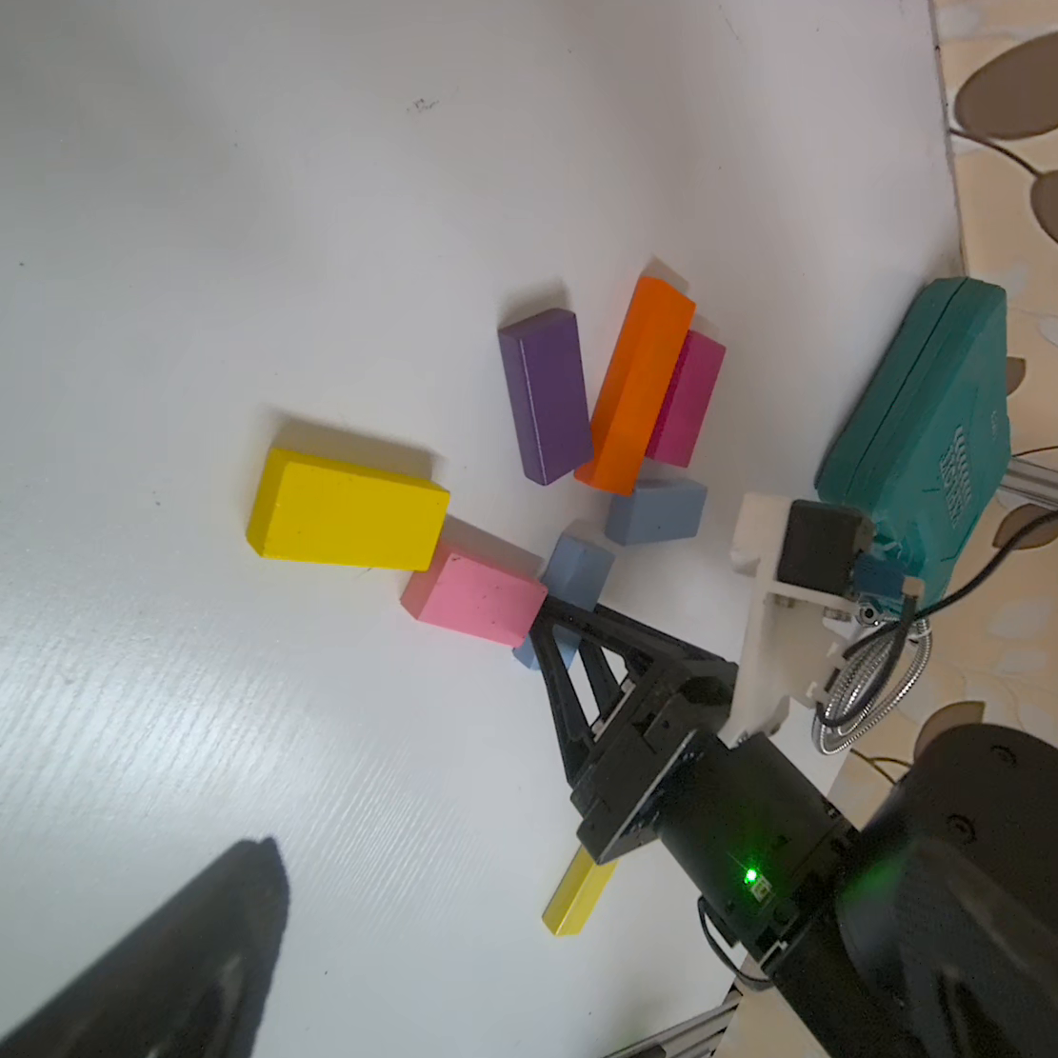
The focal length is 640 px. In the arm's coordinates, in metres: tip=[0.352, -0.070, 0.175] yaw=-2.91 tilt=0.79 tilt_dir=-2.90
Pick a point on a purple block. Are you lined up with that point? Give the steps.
Purple block: pixel (540, 347)
Spot straight below the gripper: (224, 519)
Offset right in the picture ≈ 0.113 m
Offset up in the picture ≈ 0.034 m
Picture right, in the arm's axes = (cos(yaw), sin(yaw)) = (cos(-2.91), sin(-2.91)) = (-0.973, -0.230)
Picture up, in the arm's axes = (-sin(yaw), cos(yaw)) = (0.230, -0.973)
Move = offset right * picture right + offset up * picture up = 0.113 * (-0.973, -0.230) + 0.034 * (0.230, -0.973) = (-0.102, -0.059) m
New position = tip + move = (0.352, -0.070) + (-0.102, -0.059) = (0.250, -0.129) m
Distance to move = sqrt((-0.102)^2 + (-0.059)^2) = 0.118 m
Lined up (within 0.02 m)? 0.118 >= 0.02, so no
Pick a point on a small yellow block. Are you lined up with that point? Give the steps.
Small yellow block: pixel (330, 513)
Spot straight below the gripper: (224, 519)
Offset right in the picture ≈ 0.026 m
Offset up in the picture ≈ -0.002 m
Picture right, in the arm's axes = (cos(yaw), sin(yaw)) = (cos(-2.91), sin(-2.91)) = (-0.973, -0.230)
Picture up, in the arm's axes = (-sin(yaw), cos(yaw)) = (0.230, -0.973)
Move = offset right * picture right + offset up * picture up = 0.026 * (-0.973, -0.230) + (-0.002) * (0.230, -0.973) = (-0.026, -0.004) m
New position = tip + move = (0.352, -0.070) + (-0.026, -0.004) = (0.326, -0.074) m
Distance to move = sqrt((-0.026)^2 + (-0.004)^2) = 0.026 m
Lined up (within 0.02 m)? 0.026 >= 0.02, so no
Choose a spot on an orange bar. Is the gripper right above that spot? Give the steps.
Orange bar: pixel (661, 315)
Spot straight below the gripper: (224, 519)
Offset right in the picture ≈ 0.179 m
Offset up in the picture ≈ 0.037 m
Picture right, in the arm's axes = (cos(yaw), sin(yaw)) = (cos(-2.91), sin(-2.91)) = (-0.973, -0.230)
Picture up, in the arm's axes = (-sin(yaw), cos(yaw)) = (0.230, -0.973)
Move = offset right * picture right + offset up * picture up = 0.179 * (-0.973, -0.230) + 0.037 * (0.230, -0.973) = (-0.166, -0.077) m
New position = tip + move = (0.352, -0.070) + (-0.166, -0.077) = (0.186, -0.147) m
Distance to move = sqrt((-0.166)^2 + (-0.077)^2) = 0.183 m
Lined up (within 0.02 m)? 0.183 >= 0.02, so no
